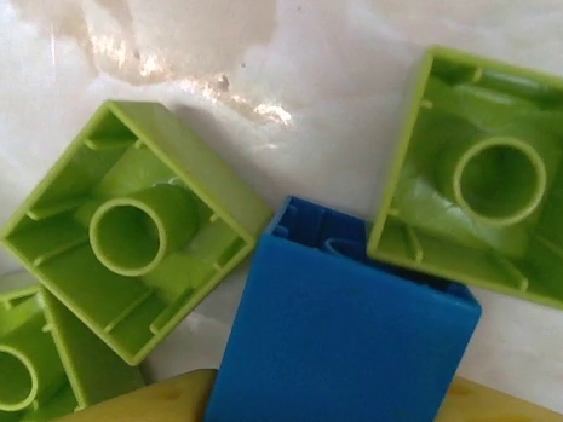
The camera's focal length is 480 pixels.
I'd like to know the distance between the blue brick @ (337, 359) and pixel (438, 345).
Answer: 0.014m
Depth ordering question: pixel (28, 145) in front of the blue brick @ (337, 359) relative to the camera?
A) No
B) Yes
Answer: A
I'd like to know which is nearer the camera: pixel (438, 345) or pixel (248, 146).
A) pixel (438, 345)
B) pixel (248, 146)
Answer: A
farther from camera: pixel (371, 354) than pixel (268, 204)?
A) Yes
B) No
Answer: B
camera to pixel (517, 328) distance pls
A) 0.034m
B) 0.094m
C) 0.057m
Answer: B
